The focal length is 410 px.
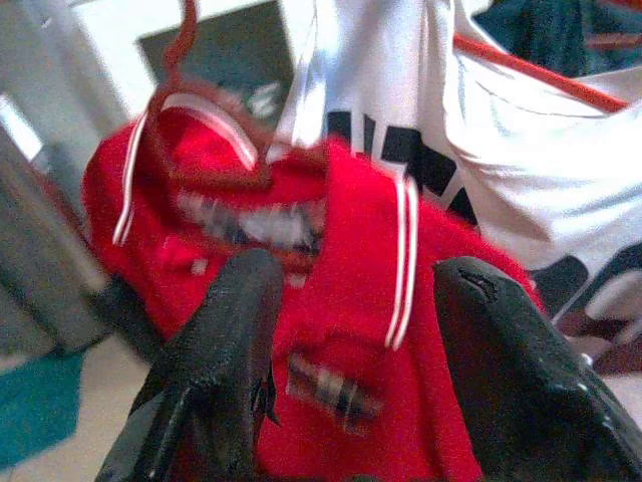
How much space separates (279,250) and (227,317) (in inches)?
7.35

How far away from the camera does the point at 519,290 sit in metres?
0.077

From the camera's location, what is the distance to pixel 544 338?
65 millimetres

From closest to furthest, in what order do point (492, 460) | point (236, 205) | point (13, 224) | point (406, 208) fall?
point (492, 460) < point (406, 208) < point (236, 205) < point (13, 224)

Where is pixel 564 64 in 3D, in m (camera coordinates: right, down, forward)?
(0.170, -0.125, 0.288)

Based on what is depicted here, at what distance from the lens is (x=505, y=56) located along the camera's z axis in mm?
282

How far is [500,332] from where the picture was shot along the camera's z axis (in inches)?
2.70

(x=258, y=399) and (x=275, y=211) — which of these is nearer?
(x=258, y=399)

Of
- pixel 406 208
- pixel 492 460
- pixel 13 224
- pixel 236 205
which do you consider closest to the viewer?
pixel 492 460

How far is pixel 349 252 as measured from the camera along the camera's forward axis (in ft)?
0.719

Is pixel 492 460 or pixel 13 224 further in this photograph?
pixel 13 224

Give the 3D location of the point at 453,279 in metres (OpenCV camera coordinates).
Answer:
(0.028, 0.008, 0.087)

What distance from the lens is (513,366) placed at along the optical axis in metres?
0.065

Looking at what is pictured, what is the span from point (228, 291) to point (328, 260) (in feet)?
0.483

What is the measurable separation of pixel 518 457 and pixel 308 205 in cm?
19.5

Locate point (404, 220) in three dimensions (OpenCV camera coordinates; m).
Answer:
(0.040, -0.010, 0.205)

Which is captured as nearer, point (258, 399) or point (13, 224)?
point (258, 399)

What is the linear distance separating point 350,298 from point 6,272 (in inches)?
37.63

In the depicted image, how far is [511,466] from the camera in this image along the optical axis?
6.7 centimetres

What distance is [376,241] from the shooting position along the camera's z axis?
21.4 cm

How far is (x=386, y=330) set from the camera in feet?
0.727

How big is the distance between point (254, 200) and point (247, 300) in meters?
0.190

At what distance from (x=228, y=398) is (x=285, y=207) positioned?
0.197 meters
